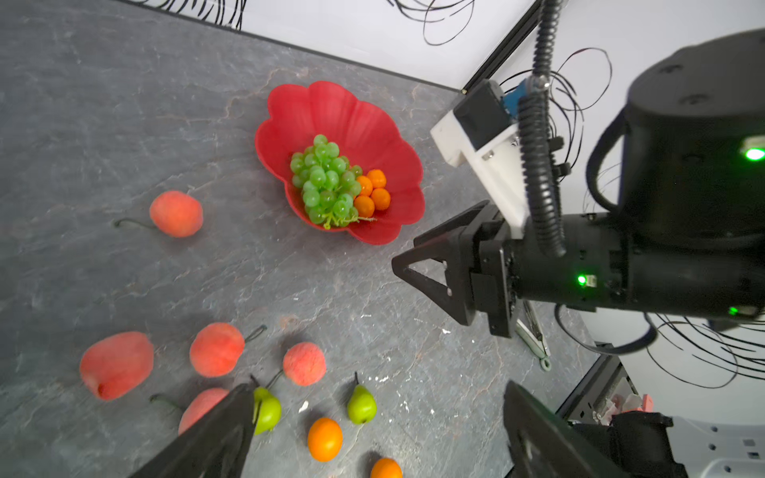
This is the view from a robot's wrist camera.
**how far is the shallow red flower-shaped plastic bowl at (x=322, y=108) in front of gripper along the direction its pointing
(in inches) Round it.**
Roughly 16 inches ahead of the tips.

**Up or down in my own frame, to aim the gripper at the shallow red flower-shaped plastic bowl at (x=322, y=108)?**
To aim directly at the shallow red flower-shaped plastic bowl at (x=322, y=108), the end effector must shift, in its own frame, up.

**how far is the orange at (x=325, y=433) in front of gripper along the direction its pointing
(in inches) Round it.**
Roughly 3 inches ahead of the tips.

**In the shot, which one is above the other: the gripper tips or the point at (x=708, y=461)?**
In the shot, the gripper tips are above the point at (x=708, y=461).

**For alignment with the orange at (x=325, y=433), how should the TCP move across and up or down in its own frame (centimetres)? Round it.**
The sideways and vertical offset from the gripper's axis to the orange at (x=325, y=433) is 5 centimetres to the left and 18 centimetres down.

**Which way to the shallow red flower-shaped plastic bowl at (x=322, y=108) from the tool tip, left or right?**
Easy: left.

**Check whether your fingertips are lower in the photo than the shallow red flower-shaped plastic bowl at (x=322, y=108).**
Yes.

